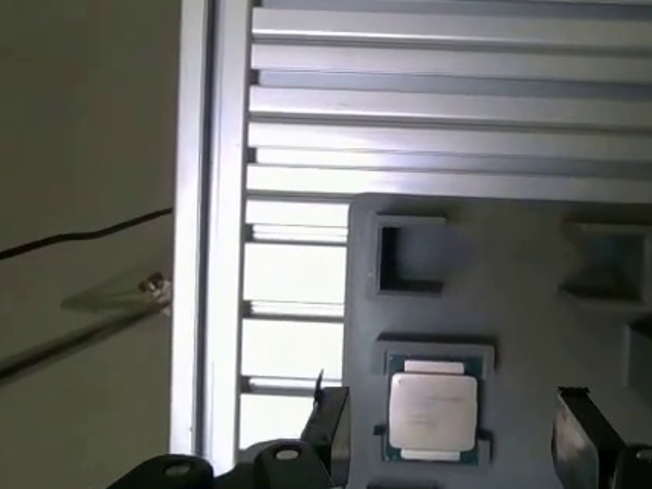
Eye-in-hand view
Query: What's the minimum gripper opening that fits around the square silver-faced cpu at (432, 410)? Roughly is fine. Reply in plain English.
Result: My estimate is 4 cm.
